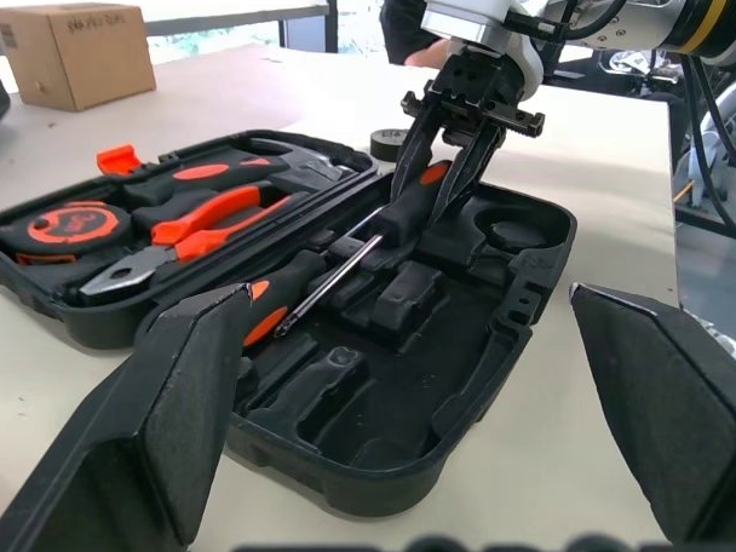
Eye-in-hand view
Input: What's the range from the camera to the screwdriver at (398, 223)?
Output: 269 millimeters
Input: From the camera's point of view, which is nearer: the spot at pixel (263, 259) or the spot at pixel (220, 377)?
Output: the spot at pixel (220, 377)
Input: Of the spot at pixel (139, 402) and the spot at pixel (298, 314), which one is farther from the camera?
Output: the spot at pixel (298, 314)
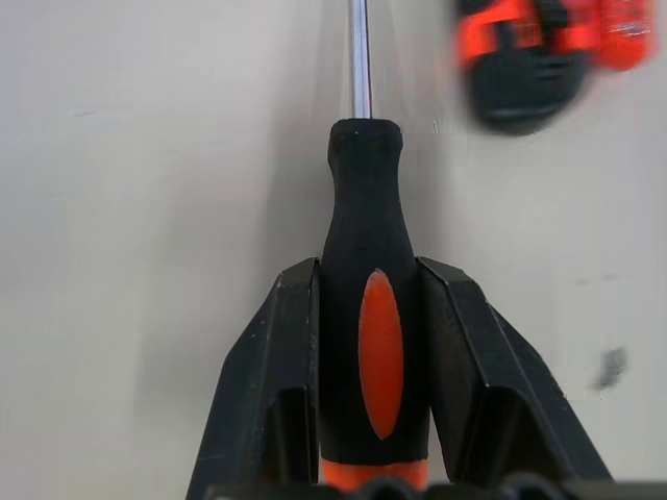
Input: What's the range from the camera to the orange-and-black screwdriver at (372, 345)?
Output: 77 millimeters
